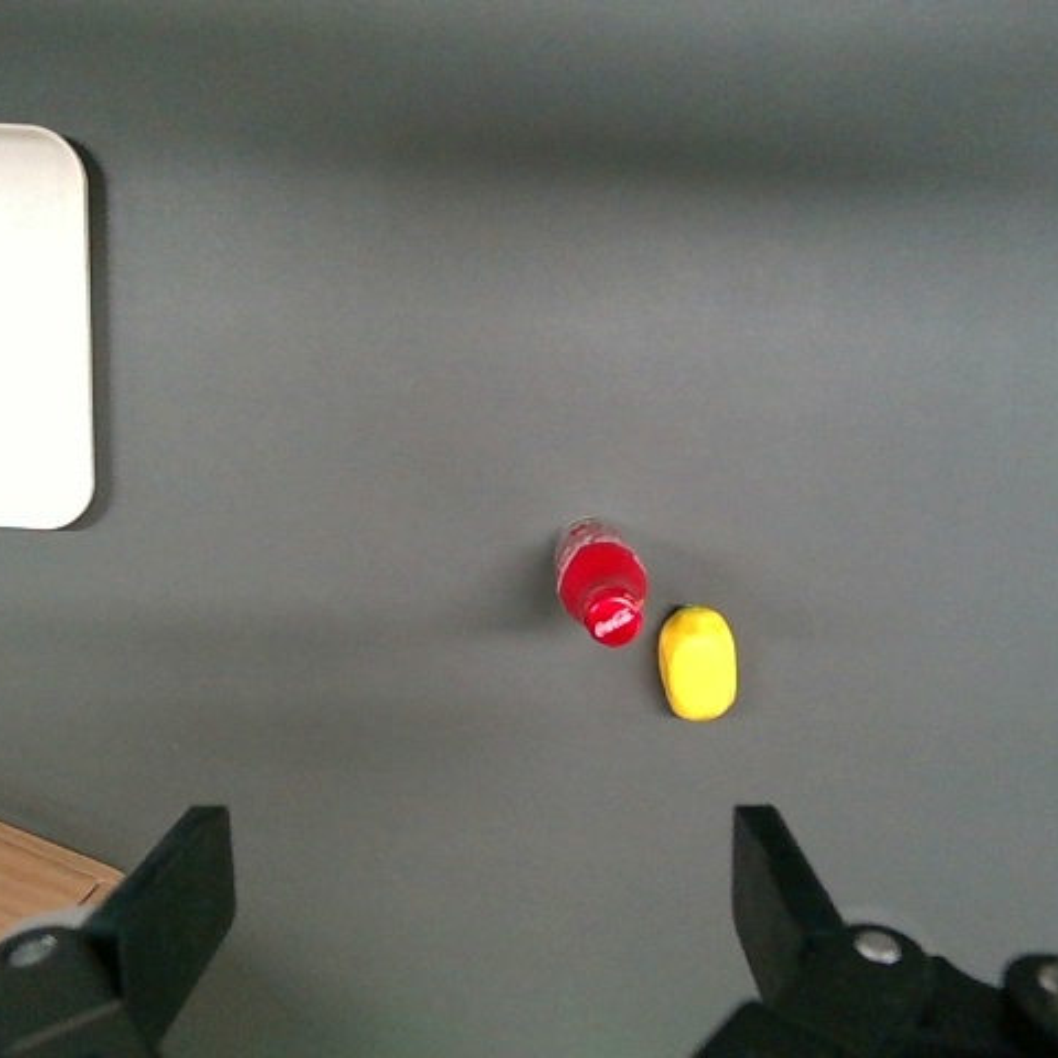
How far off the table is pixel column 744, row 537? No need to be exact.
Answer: 0mm
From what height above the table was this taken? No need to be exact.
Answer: 588mm
